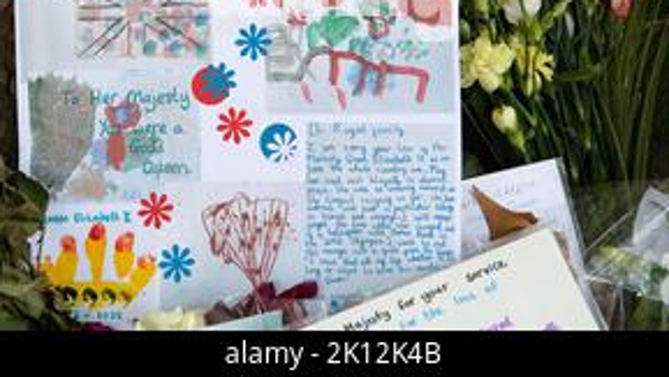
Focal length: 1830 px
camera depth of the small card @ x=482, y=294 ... 1.21 m
